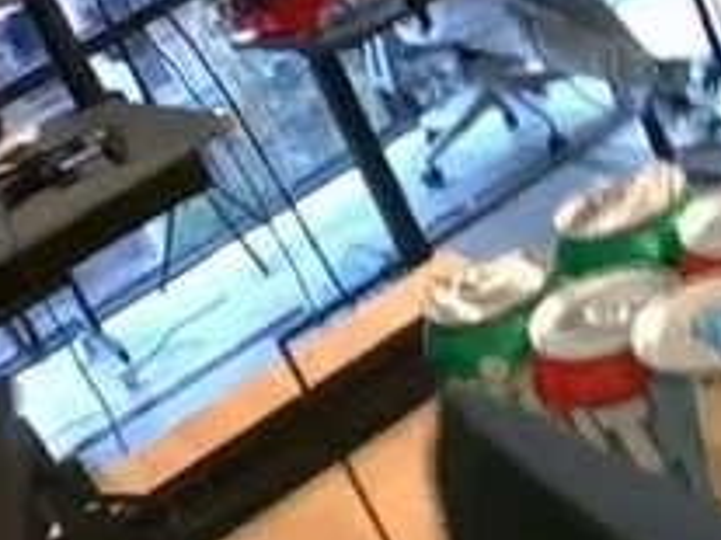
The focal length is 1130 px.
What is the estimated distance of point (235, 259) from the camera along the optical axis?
12.168 ft

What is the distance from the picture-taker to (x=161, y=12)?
342.7 cm

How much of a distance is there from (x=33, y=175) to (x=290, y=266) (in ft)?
7.497

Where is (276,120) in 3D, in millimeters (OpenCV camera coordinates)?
(-277, -476, 3574)

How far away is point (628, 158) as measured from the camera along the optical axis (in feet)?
10.462

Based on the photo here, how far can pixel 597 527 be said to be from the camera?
0.080 metres

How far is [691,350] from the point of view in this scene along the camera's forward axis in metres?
0.357

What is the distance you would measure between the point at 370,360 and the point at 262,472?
12.2cm

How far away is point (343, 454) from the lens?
0.744 m

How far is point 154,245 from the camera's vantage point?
11.961ft

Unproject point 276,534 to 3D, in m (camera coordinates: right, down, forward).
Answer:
(-0.054, 0.162, 0.697)

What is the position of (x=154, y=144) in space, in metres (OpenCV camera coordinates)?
(-0.216, -0.130, 1.150)

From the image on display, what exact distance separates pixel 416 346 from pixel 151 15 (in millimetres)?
2833

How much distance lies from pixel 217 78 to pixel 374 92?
51.1 centimetres

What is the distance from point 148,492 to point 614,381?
44.9 cm

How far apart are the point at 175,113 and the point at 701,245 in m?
0.862

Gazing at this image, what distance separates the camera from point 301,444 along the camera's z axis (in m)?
0.756

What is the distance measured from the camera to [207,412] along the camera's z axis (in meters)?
0.878
